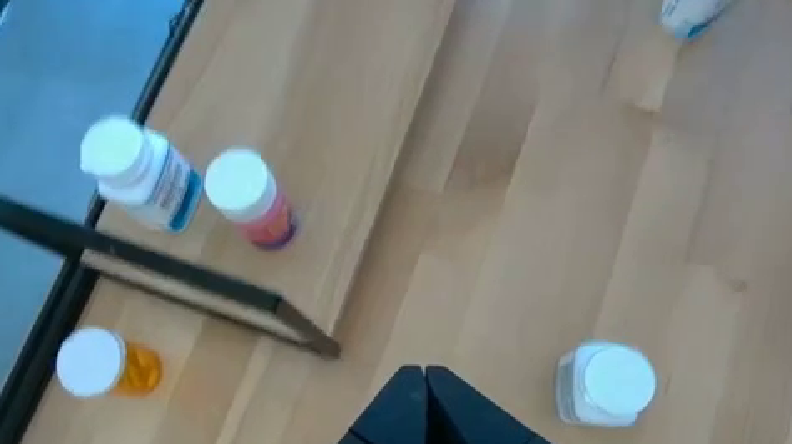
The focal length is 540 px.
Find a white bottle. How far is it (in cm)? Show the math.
Pixel: (146, 176)
Opposite edges: (84, 135), (195, 206)
Apparent span = sqrt((195 - 84)^2 + (206 - 135)^2) = 132 px
Actual span ≈ 8.4 cm
Distance from the camera = focal length * actual span / apparent span = 540 * 8.4 / 132 = 34.4 cm
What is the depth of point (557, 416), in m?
0.385
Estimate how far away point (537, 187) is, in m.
0.425
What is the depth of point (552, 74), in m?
0.447
